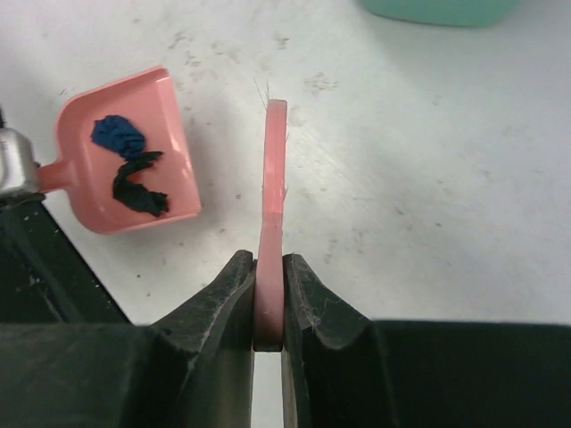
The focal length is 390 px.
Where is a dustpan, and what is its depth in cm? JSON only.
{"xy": [137, 97], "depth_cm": 38.8}
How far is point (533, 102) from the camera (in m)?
0.404
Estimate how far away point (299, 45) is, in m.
0.447
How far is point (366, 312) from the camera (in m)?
0.416
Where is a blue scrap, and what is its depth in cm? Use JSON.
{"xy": [116, 135], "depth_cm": 39.3}
